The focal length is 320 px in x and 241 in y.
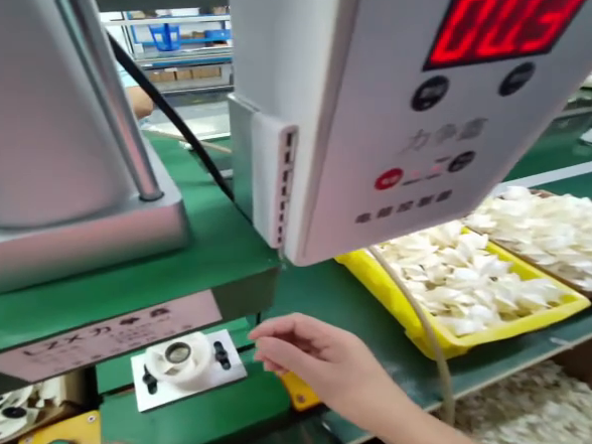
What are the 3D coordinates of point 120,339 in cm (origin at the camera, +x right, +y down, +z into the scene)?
(-5.8, 5.2, 9.8)

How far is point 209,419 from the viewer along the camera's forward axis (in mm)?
276

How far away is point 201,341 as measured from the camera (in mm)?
281

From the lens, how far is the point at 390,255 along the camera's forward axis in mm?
492

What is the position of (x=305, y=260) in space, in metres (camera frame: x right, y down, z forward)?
(0.002, 0.018, 0.115)

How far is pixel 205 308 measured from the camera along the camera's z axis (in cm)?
10.9

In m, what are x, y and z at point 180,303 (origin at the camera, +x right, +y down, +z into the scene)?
(-0.037, 0.035, 0.098)

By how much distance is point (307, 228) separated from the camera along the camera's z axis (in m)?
0.10

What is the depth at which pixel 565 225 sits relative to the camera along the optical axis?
20.15 inches

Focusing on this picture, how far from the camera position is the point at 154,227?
100 mm

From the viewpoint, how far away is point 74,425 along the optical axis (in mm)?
258

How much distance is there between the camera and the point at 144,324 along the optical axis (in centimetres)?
9.8
